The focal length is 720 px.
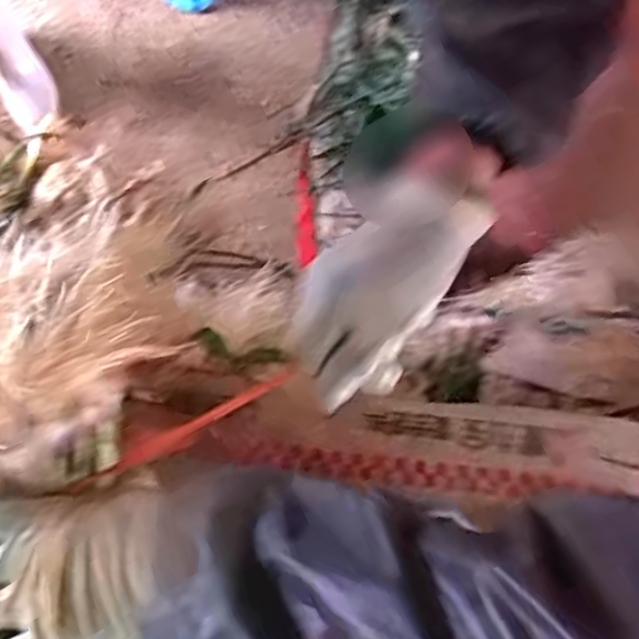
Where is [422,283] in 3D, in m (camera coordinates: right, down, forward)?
(0.051, -0.020, 0.375)

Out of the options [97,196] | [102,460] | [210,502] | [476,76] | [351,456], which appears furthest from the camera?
[97,196]

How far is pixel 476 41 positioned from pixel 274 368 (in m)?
0.231

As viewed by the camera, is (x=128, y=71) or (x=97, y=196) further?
(x=128, y=71)

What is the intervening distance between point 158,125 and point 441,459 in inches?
37.06

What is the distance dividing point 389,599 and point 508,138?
22.6 cm

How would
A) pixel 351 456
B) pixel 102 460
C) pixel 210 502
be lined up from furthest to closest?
pixel 351 456, pixel 102 460, pixel 210 502

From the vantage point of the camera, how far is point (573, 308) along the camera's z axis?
0.545 metres

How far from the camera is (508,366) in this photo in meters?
0.546

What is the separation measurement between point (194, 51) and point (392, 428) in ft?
3.373

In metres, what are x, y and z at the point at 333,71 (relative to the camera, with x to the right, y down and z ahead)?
(0.023, -0.441, 1.252)

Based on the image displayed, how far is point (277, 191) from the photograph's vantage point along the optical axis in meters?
1.192

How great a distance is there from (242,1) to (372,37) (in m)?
0.254

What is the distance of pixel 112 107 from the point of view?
120.4cm

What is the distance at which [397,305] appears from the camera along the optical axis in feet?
1.228

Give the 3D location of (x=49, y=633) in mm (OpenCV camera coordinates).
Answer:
(-129, 148, 343)

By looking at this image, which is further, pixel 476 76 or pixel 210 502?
pixel 476 76

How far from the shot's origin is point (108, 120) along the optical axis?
119.2cm

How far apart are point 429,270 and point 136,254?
16.5cm

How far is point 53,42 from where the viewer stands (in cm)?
120.2

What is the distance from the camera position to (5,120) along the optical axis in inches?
46.03

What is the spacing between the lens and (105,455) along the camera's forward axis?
403mm

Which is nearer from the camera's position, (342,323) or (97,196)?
(342,323)
